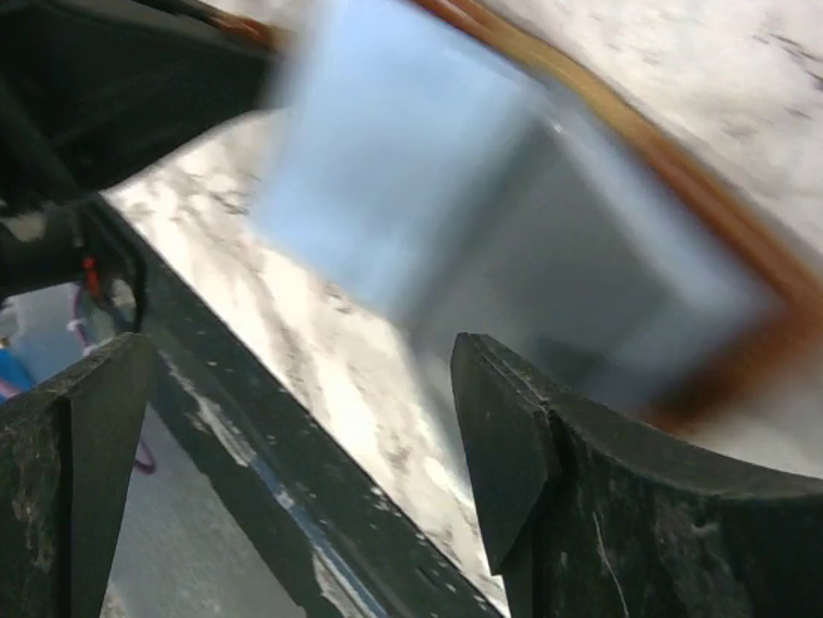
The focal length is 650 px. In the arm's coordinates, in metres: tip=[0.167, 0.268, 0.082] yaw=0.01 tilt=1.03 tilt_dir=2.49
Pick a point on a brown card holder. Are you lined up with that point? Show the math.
Brown card holder: at (807, 323)
Spot straight below the gripper: (468, 288)
Offset right in the picture ≈ 0.077 m
Offset up in the picture ≈ 0.012 m, ignoring height (the point only appears below the landing spot because of the viewpoint)
Picture right, in the arm's axes = (cos(yaw), sin(yaw)) = (cos(0.01), sin(0.01)) = (1.000, 0.010)
Picture up, in the arm's axes = (-sin(yaw), cos(yaw)) = (-0.010, 1.000)
Move = offset right × picture right + offset up × picture up = 0.077 × (1.000, 0.010) + 0.012 × (-0.010, 1.000) = (0.077, 0.013) m
New position = tip + move = (0.167, 0.268) + (0.077, 0.013) = (0.244, 0.281) m
Length of the move = √(0.077² + 0.013²) = 0.078 m
Lined up (within 0.02 m)? 0.078 ≥ 0.02, so no
